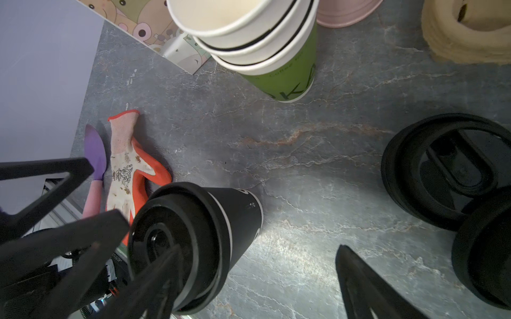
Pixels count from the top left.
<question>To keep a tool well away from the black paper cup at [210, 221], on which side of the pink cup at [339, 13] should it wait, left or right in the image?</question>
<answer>right</answer>
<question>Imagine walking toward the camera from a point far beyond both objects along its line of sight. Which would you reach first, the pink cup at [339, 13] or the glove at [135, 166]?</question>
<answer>the glove</answer>
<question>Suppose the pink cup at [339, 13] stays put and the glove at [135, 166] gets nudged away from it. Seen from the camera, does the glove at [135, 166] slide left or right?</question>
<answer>left</answer>
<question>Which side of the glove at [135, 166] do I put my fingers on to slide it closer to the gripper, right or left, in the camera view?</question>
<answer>left</answer>
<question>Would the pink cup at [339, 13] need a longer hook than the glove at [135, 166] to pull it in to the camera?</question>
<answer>no</answer>
